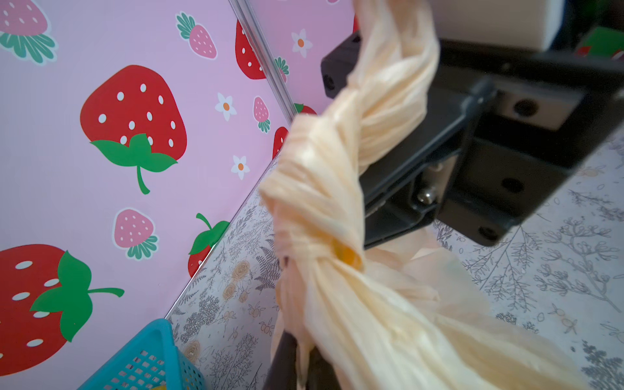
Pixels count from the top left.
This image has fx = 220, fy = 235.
- Measure how much further back point [205, 86] is relative to point [253, 347].
- 7.8 inches
- Not the pixel distance, the real one: how far is point [253, 347] from point [205, 86]?
- 20.9 inches
- Depth comparison between point [224, 198] and point [60, 137]: which is farther?
- Point [224, 198]
- Does point [259, 266] or point [536, 36] sit farther from the camera?
- Point [259, 266]
